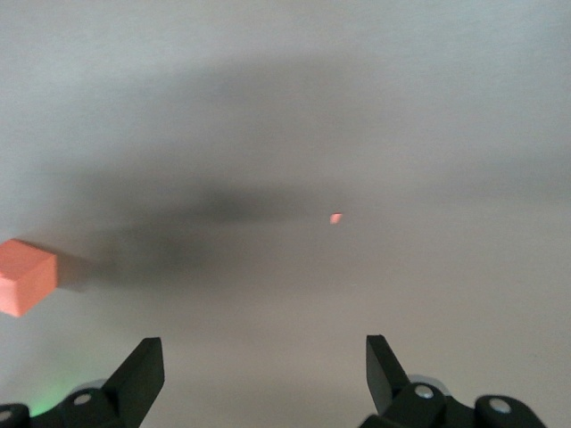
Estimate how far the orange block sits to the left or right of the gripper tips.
Close to 30.0 centimeters to the left.
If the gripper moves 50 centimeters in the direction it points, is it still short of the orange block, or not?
no
